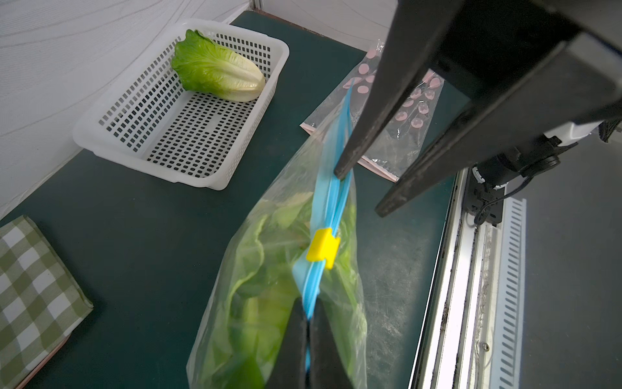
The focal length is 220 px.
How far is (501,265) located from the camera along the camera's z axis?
1.278 ft

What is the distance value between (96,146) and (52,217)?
0.591 feet

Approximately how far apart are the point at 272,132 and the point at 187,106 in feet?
0.687

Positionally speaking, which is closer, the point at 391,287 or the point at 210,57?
the point at 391,287

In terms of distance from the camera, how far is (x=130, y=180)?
16.78 inches

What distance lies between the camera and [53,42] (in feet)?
1.206

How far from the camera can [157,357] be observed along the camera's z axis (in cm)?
31.3

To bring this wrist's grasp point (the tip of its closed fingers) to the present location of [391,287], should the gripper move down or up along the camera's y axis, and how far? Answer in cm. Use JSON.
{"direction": "down", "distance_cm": 10.7}

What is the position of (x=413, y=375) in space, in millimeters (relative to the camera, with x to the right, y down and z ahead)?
(156, 258, 320)

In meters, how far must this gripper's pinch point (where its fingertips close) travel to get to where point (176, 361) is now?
0.341

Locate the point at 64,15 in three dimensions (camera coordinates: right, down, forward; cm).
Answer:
(-41.2, -27.3, 36.7)

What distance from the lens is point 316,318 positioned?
7.9cm

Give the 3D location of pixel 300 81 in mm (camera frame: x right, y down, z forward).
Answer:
(-18, -256, 563)

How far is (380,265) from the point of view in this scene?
38.3 centimetres

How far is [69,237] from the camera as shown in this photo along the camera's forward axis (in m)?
0.377

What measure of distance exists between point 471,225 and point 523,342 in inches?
7.08

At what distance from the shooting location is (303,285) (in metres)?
0.085

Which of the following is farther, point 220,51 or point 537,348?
point 220,51

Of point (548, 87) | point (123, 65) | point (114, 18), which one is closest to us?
point (548, 87)

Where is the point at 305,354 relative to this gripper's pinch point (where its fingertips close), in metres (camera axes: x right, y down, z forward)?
(-0.001, -0.002, -0.027)

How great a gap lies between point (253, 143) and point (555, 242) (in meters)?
0.619

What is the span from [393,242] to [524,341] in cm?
23.2

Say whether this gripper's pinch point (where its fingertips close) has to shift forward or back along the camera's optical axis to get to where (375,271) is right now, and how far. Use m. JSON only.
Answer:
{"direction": "forward", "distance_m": 0.283}

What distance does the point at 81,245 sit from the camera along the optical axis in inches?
14.63

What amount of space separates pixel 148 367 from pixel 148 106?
426 millimetres

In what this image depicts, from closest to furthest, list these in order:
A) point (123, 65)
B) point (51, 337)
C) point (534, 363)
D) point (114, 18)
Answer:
point (51, 337)
point (534, 363)
point (114, 18)
point (123, 65)

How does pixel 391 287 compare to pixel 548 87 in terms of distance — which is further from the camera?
pixel 391 287
